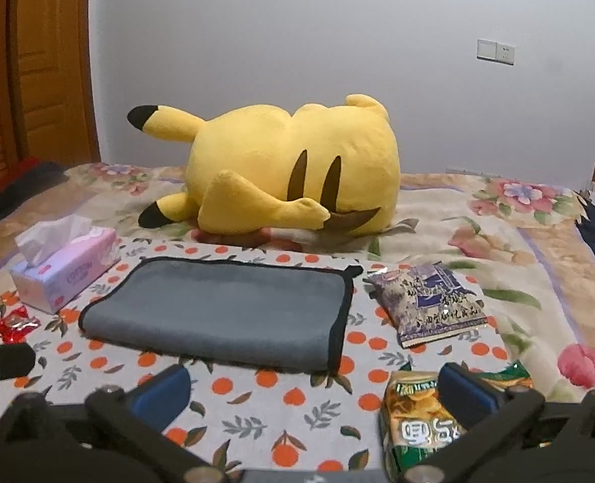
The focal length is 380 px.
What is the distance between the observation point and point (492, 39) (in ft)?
4.192

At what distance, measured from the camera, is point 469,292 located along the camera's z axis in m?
0.465

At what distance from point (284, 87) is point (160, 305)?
139.3 cm

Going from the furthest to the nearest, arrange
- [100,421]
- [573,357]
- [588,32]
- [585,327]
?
[588,32]
[585,327]
[573,357]
[100,421]

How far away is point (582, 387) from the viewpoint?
31.2cm

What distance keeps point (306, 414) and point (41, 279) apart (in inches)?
14.28

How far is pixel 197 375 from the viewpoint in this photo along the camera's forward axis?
0.338 m

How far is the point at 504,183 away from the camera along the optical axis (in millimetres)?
855

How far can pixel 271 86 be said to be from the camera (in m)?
1.586

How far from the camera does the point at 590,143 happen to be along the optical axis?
1.325 metres

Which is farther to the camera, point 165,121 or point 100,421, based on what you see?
point 165,121

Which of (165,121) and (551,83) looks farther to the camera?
(551,83)

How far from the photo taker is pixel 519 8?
118.0cm

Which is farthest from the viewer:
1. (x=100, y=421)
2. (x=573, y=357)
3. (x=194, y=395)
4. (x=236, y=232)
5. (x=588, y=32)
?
(x=588, y=32)

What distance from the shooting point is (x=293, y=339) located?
0.350m

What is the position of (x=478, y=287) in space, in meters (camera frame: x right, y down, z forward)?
(0.252, 0.060, 0.478)

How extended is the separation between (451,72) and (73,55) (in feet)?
5.915

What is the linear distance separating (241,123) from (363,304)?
37.9 centimetres

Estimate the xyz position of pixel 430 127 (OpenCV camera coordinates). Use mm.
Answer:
(571, -506, 1517)

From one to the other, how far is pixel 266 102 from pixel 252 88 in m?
0.092

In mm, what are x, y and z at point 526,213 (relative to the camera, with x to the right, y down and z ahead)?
(522, -77, 747)

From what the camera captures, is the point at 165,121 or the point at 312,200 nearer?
the point at 312,200

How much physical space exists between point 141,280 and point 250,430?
275mm
